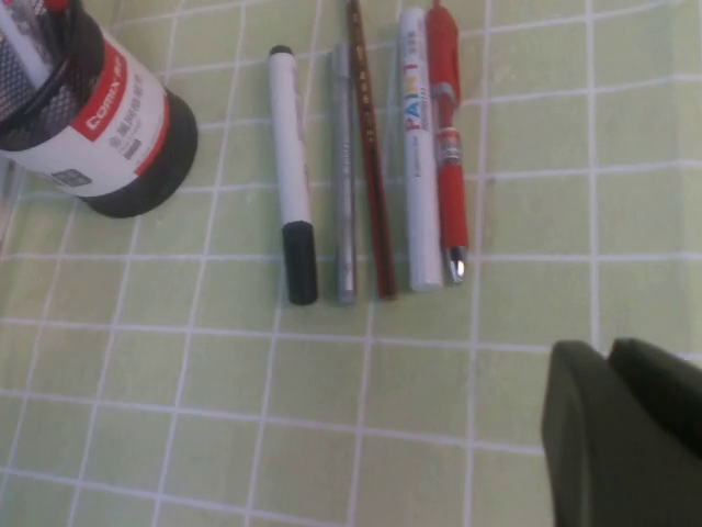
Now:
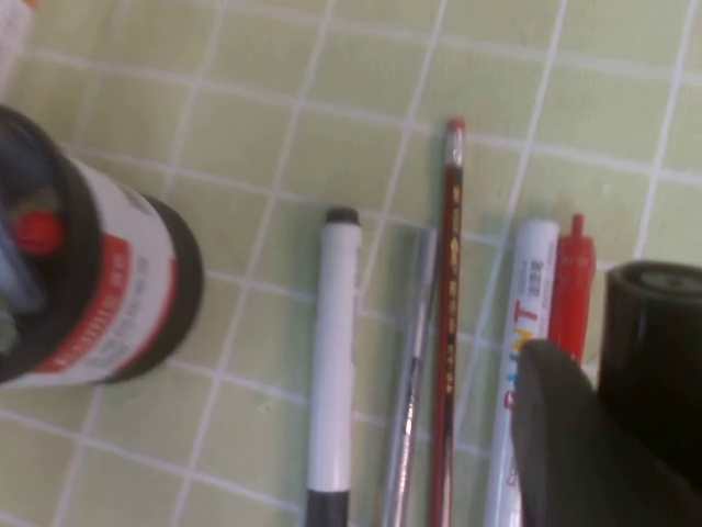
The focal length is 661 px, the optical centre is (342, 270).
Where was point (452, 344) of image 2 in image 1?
[368, 112]
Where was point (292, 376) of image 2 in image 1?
[265, 171]
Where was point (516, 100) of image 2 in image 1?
out of view
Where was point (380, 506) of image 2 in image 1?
[336, 231]
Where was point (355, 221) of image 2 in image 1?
[290, 52]
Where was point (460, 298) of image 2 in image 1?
[372, 85]
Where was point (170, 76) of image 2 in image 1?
[161, 19]
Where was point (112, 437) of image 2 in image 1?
[149, 250]
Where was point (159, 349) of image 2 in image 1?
[168, 168]
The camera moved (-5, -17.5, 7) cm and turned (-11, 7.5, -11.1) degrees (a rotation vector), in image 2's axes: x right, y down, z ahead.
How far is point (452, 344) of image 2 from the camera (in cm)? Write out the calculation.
In image 1: (368, 112)
Lens distortion: small
Corrected for the turn = (368, 112) rotated by (11, -7.5, 11.1) degrees = (325, -30)
Disparity in y = -30 − 344 = -374 px
Pixels from centre = -30 − 270 = -300 px
Depth = (focal length × move down − pixels from centre × move ahead) ÷ disparity = (661 × (-17.5) − (-300) × 7) ÷ (-374) = (-11567.5 − (-2100)) ÷ (-374) = -9467.5 ÷ (-374) = 25.3 cm
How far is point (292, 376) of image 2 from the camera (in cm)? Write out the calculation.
In image 1: (265, 171)
Lens distortion: small
Corrected for the turn = (265, 171) rotated by (11, -7.5, 11.1) degrees = (205, 9)
Disparity in y = 9 − 376 = -367 px
Pixels from centre = 9 − 270 = -261 px
Depth = (focal length × move down − pixels from centre × move ahead) ÷ disparity = (661 × (-17.5) − (-261) × 7) ÷ (-367) = (-11567.5 − (-1827)) ÷ (-367) = -9740.5 ÷ (-367) = 26.5 cm
